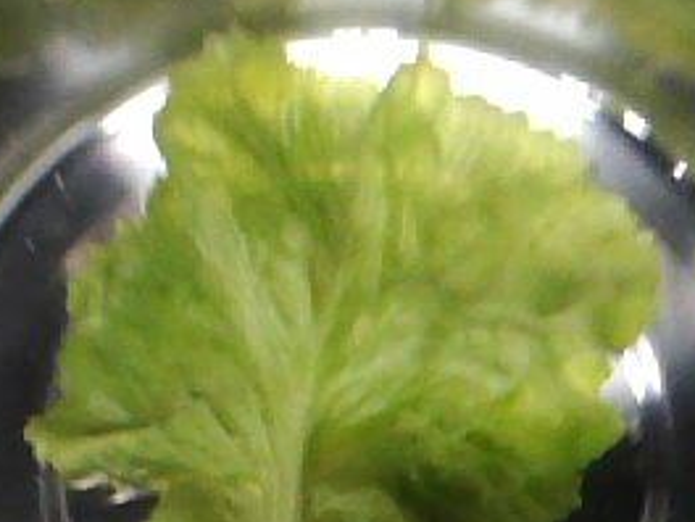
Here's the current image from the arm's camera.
Input: Would you say the spot at (132, 325) sits under 140 millimeters away from the camera? (Y/N)
Output: N.
Input: the depth at the spot at (635, 93)?
Output: Around 278 millimeters.
Input: Checking: how far is the spot at (617, 333) from my camera right now?
Output: Around 260 millimeters.
Input: Measure how far the spot at (132, 325) and the spot at (451, 259) are from each other.
Output: Around 70 millimeters.
Input: Find the depth of the spot at (277, 143).
Output: Around 288 millimeters.
Input: Range to the spot at (414, 167)?
Output: Around 285 millimeters.
